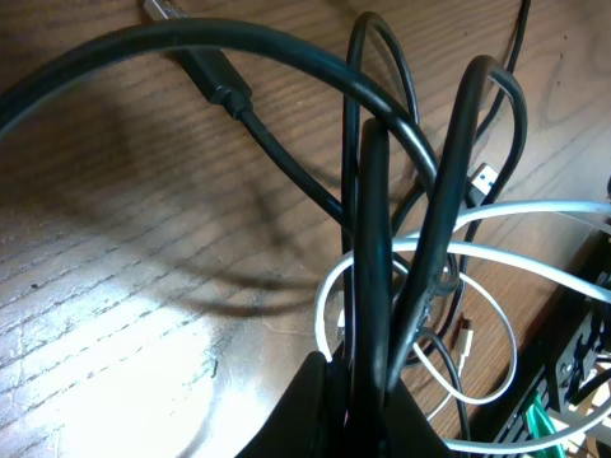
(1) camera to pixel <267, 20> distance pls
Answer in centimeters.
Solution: Looks like 15.4 centimeters.
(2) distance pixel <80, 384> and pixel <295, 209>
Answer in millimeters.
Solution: My estimate is 96 millimeters.
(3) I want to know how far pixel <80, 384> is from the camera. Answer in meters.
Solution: 0.137 meters, roughly.
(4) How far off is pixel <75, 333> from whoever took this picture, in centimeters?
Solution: Estimated at 13.4 centimeters.
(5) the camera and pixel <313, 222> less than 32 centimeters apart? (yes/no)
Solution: Yes
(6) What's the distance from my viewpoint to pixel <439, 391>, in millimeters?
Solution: Roughly 261 millimeters.
